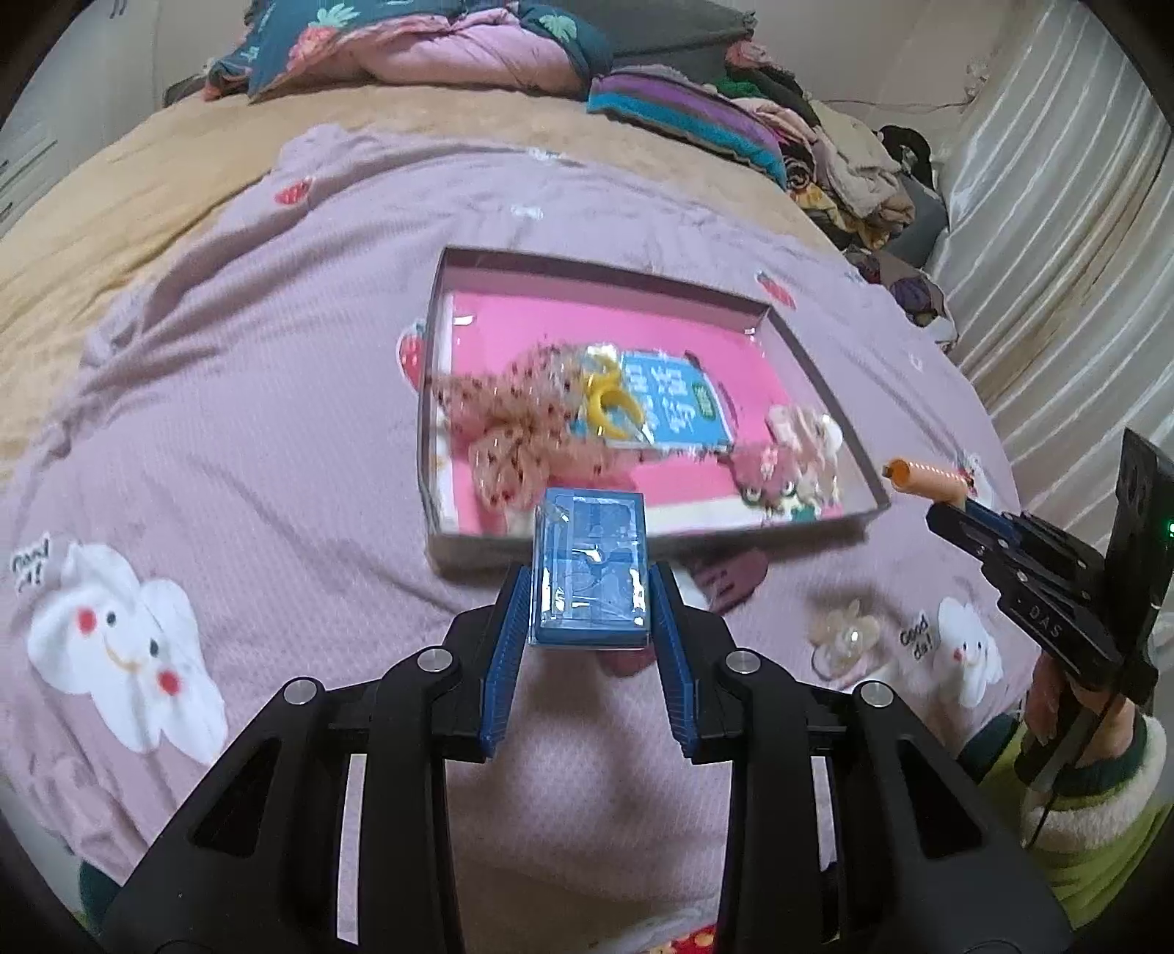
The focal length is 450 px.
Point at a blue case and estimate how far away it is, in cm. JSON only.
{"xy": [591, 573], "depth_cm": 11.1}
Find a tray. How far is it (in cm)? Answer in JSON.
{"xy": [817, 387], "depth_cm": 34.4}
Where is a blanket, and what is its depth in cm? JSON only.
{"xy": [243, 441], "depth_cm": 19.4}
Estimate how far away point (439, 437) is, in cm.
23.6
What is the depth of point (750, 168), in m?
1.005
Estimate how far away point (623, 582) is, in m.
0.110
